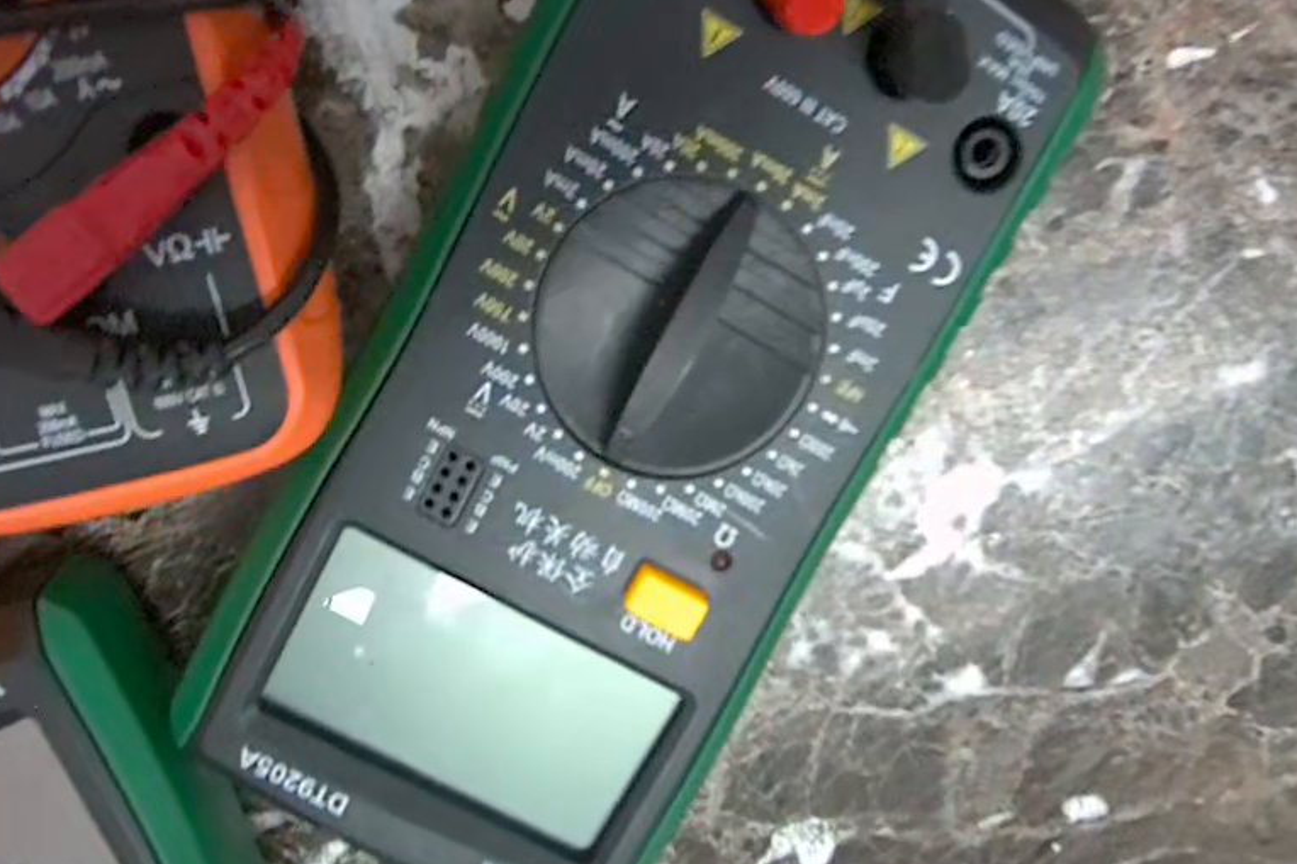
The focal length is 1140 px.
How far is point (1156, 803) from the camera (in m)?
0.225
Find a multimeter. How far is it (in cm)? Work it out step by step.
Location: (734, 209)
Endpoints: (419, 251), (862, 489)
Apparent span = √((862 − 419)² + (489 − 251)²) = 503 px
True span ≈ 7.7 cm
Distance = focal length × true span / apparent span = 1140 × 7.7 / 503 = 17.5 cm
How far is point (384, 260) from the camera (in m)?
0.197
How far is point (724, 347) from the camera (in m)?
0.174
